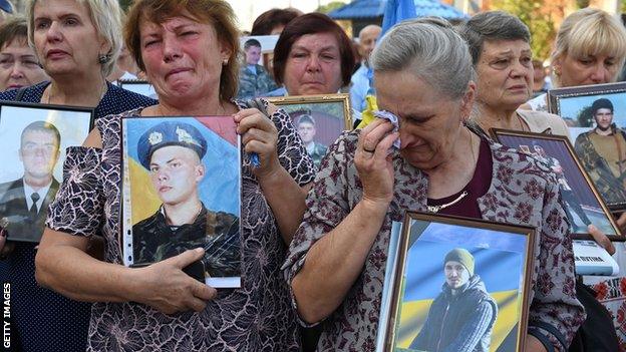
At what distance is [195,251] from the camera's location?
130 inches

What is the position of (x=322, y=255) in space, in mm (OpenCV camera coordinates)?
(28, 236, 3090)

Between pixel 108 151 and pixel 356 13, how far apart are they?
2219cm

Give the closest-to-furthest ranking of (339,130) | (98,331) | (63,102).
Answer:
(98,331), (63,102), (339,130)

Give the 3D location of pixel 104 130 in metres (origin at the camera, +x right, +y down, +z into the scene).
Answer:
(-0.71, -0.15, 3.55)

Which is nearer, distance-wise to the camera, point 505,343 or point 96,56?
point 505,343

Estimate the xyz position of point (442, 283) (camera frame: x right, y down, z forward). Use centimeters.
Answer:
(38, 31, 300)

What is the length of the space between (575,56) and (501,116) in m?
1.31

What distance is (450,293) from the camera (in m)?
3.00

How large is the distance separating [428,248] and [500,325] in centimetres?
30

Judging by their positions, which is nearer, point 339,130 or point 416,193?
point 416,193

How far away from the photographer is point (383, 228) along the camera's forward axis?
3162 millimetres

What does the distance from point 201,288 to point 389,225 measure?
24.9 inches

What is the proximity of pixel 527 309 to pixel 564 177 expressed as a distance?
4.41ft

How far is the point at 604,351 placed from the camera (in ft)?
11.5

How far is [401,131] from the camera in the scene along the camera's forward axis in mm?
3107

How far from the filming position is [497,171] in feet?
10.7

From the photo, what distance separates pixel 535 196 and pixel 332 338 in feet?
2.54

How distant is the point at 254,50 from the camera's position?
823cm

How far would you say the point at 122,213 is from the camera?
338 centimetres

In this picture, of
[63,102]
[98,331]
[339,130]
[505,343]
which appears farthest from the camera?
[339,130]

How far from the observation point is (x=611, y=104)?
17.7 ft

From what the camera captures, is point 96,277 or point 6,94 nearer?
point 96,277
